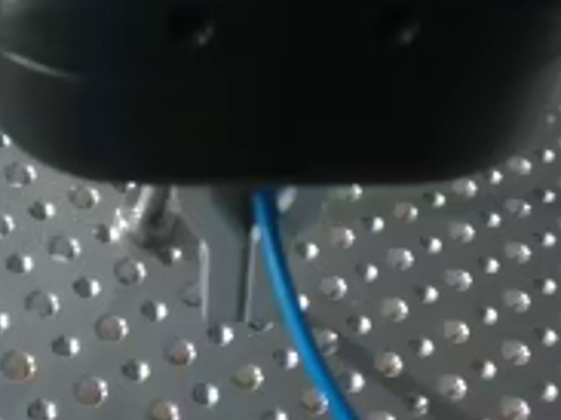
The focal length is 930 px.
Guess how far the spot at pixel [216, 372] is from the lens. (Unit: millimetres) Format: JSON
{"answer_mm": 257}
What's the z-distance of the spot at pixel [108, 308] from the camera? (Unit: millimetres) Format: JSON
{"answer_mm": 257}
Can you tell how far the spot at pixel [393, 390] is from the camera? (Unit: millimetres) Format: JSON
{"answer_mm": 274}
What depth would a depth sensor at the camera report for the spot at pixel [29, 194]? (Unit: millimetres) Format: JSON
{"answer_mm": 269}
From the camera, how far is the spot at pixel [513, 403]? (Unit: millimetres) Format: JSON
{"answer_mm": 285}
